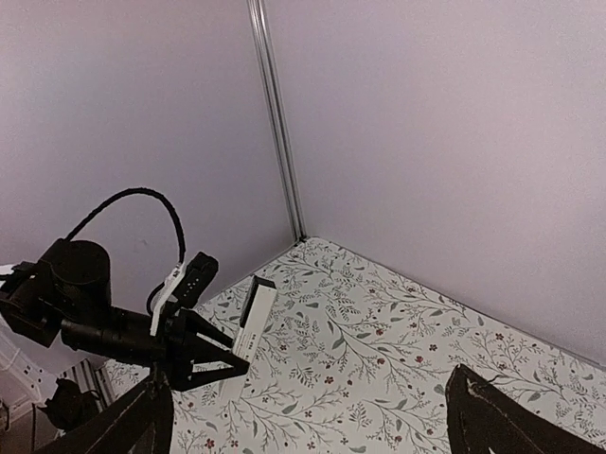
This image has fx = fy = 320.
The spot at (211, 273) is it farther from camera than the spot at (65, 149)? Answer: no
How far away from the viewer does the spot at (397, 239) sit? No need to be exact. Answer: approximately 742 mm
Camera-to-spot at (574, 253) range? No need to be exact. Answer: approximately 419 mm
